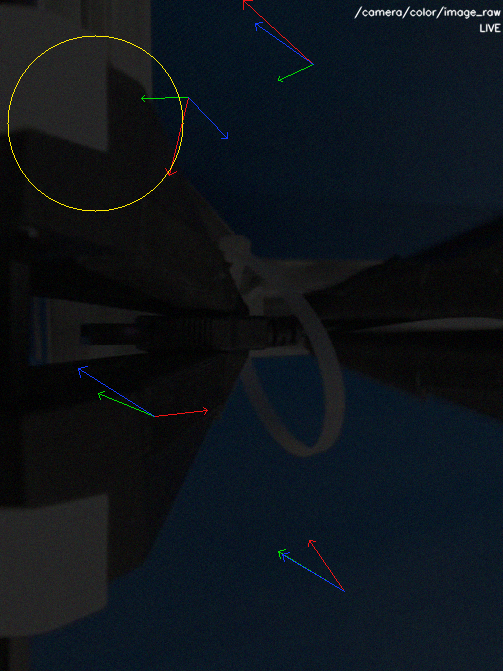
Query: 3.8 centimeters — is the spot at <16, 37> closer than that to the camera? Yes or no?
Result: no
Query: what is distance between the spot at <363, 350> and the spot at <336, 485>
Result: The distance is about 11.3 centimeters.
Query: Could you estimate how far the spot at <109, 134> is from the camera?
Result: The camera is 7.0 centimeters from the spot at <109, 134>.
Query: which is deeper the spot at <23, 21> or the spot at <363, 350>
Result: Farther: the spot at <363, 350>
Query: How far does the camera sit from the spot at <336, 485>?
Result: Close to 24.6 centimeters.
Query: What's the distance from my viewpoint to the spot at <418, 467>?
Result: Depth: 26.4 centimeters.
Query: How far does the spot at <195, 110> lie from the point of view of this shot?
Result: The spot at <195, 110> sits about 21.0 centimeters away.
